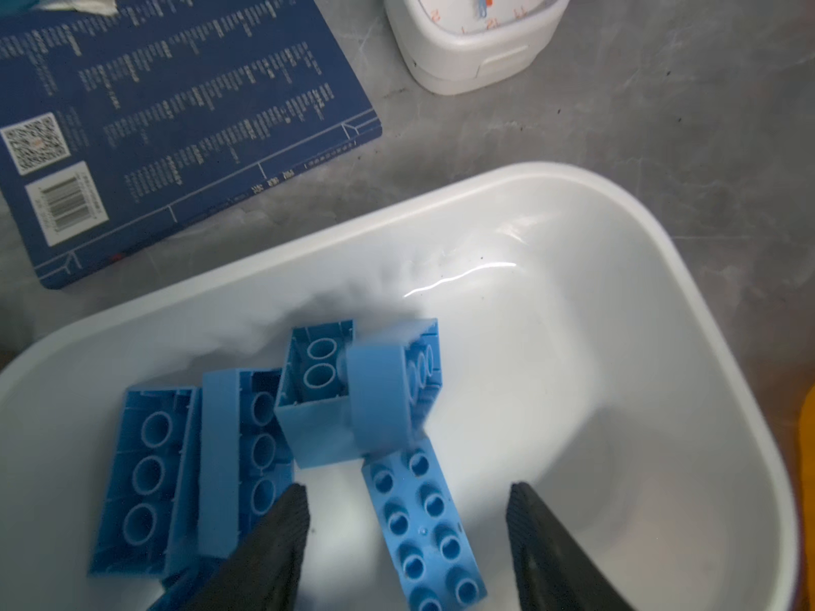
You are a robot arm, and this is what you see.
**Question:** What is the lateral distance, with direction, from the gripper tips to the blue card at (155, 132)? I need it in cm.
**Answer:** It comes to 13.5 centimeters left.

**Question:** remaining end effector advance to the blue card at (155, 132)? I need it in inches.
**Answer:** 5.6 inches forward.

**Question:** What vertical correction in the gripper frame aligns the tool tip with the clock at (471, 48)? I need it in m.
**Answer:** You'd move 0.119 meters up.

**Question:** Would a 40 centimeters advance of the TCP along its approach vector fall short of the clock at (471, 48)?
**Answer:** no

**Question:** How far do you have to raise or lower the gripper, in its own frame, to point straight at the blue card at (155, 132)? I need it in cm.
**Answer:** Shift 8.5 centimeters up.

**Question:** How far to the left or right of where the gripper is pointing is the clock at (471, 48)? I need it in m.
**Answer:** 0.031 meters right, roughly.

